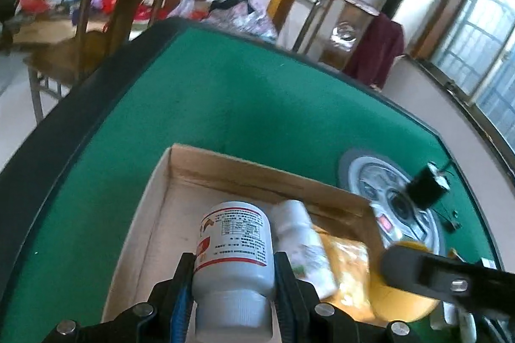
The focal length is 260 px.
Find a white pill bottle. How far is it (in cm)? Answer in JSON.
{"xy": [233, 280], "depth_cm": 9.5}
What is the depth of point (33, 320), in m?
0.115
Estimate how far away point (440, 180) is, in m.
0.294
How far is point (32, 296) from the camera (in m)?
0.124
